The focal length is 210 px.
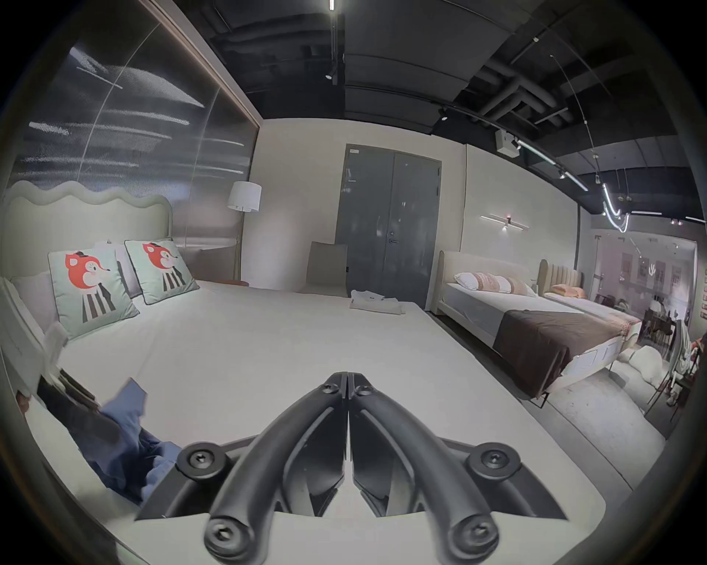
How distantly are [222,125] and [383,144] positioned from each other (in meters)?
2.177

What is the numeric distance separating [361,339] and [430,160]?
3.048m

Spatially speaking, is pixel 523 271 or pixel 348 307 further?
pixel 523 271

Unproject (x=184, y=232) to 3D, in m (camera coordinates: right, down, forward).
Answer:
(-1.594, -0.486, 1.521)

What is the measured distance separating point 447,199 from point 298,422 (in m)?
3.363

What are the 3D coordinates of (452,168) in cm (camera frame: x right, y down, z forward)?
(153.3, -179.4, 271.6)

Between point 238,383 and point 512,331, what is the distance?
5.955 ft

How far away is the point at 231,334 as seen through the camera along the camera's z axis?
2.141 feet

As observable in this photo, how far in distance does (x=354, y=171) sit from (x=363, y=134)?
64.8cm

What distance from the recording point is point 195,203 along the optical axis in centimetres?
160.7

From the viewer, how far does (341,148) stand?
259.6 centimetres

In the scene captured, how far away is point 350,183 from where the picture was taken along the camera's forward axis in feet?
8.873

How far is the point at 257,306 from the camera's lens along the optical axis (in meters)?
0.976

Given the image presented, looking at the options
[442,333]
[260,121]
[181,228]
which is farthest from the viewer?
[260,121]

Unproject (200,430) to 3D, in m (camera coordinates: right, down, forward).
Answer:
(-0.283, 0.271, 0.253)

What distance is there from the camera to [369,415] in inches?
2.89

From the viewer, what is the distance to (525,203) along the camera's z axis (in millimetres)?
2820

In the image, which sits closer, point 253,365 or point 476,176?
point 253,365

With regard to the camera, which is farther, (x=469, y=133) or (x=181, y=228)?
(x=469, y=133)

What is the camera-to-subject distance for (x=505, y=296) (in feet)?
7.223

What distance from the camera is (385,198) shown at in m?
2.772

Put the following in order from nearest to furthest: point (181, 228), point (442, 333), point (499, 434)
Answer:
point (499, 434) → point (442, 333) → point (181, 228)

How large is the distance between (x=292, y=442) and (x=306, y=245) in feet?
9.445
